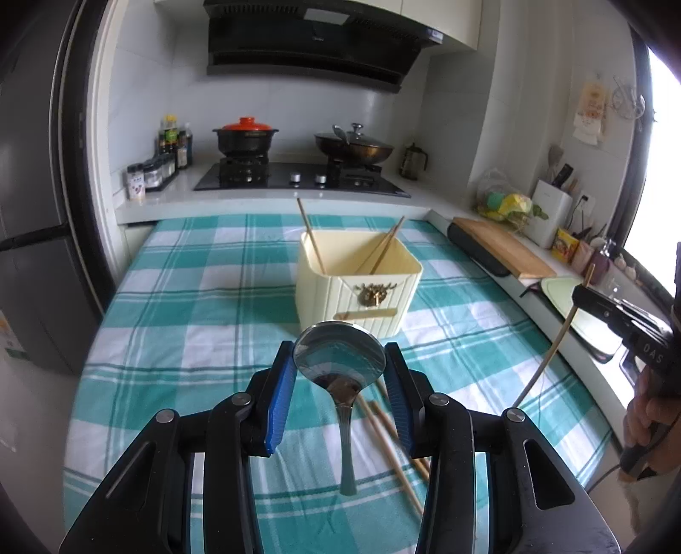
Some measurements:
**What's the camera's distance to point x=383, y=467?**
roughly 9.4 in

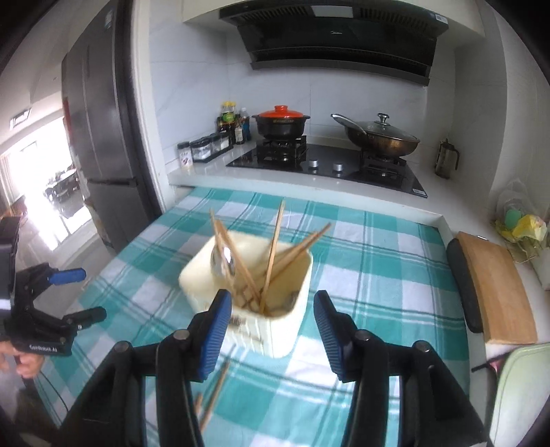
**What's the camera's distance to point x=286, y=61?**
roughly 29.7 in

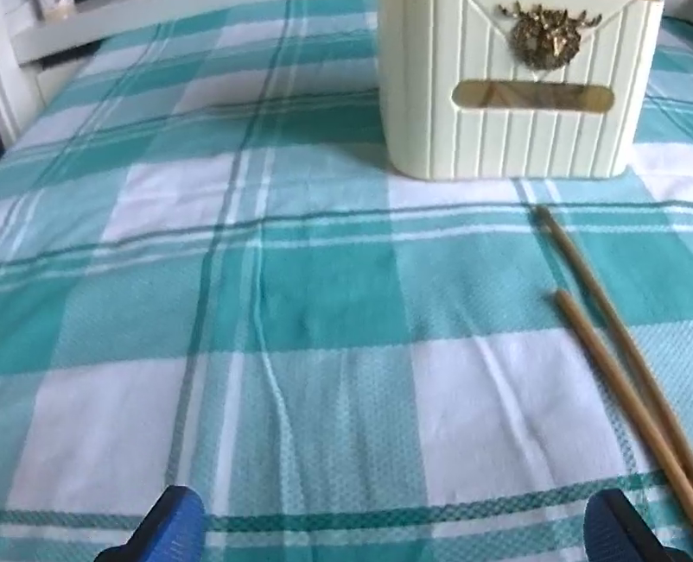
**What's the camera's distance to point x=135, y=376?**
roughly 8.9 in

